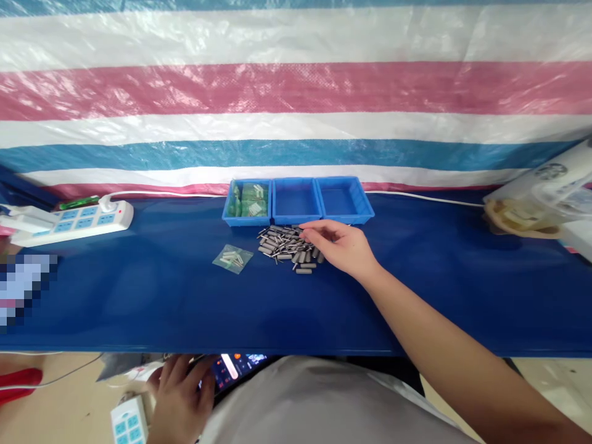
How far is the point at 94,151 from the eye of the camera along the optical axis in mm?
325

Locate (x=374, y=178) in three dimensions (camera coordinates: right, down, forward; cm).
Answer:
(18.0, -13.5, 48.2)

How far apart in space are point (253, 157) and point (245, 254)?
26.2 cm

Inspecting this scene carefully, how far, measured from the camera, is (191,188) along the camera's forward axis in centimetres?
44.7

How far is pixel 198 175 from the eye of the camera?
0.42 meters

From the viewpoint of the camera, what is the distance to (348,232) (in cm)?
29.6

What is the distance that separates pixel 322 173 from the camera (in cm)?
45.4

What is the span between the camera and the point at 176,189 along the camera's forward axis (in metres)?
0.44

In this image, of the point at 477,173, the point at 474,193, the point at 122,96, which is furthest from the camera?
the point at 474,193

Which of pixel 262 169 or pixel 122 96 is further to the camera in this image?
pixel 262 169

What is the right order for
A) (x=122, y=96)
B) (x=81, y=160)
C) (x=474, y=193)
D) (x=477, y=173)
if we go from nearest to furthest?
(x=122, y=96)
(x=81, y=160)
(x=477, y=173)
(x=474, y=193)

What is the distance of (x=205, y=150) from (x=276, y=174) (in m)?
0.16

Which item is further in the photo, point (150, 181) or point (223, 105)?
point (150, 181)

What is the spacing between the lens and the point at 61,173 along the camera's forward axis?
37.5 cm

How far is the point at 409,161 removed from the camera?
16.88 inches

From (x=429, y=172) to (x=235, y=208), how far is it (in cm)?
42.6

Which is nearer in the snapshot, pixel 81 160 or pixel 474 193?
pixel 81 160

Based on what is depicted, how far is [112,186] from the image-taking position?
426mm

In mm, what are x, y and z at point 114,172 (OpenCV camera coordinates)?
(-400, -144, 378)

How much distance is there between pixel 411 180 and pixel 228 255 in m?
0.46

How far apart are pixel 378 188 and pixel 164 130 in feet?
1.59

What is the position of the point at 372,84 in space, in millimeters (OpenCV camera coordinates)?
(108, -265, 297)

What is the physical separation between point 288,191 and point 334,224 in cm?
21.8
